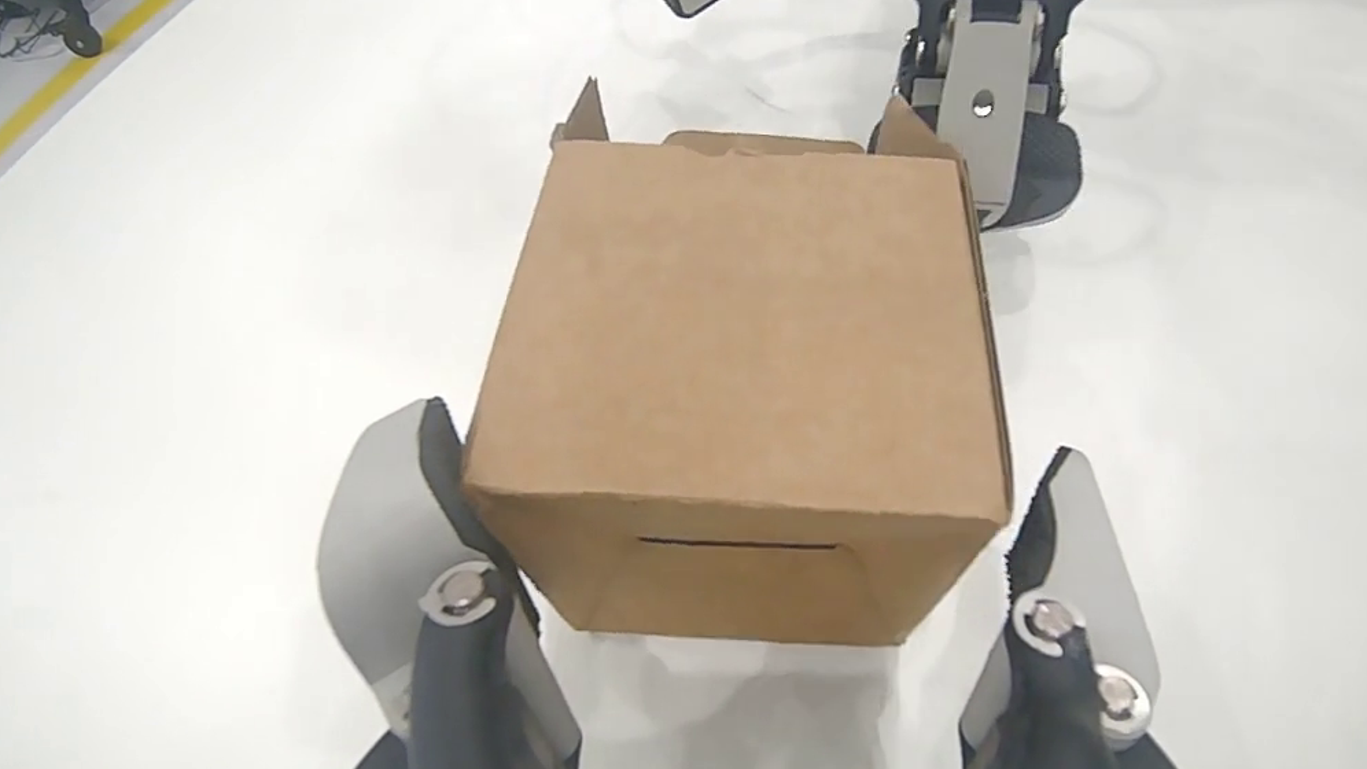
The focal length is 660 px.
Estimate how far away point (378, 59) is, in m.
0.275
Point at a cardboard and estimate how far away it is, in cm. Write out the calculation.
Pixel: (739, 418)
Edge pixels: (492, 349), (998, 383)
Apparent span = sqrt((998 - 492)**2 + (383 - 349)**2) = 507 px
True span ~ 8.5 cm
Distance = focal length * true span / apparent span = 660 * 8.5 / 507 = 11.1 cm
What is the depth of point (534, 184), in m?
0.240
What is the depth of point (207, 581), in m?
0.168
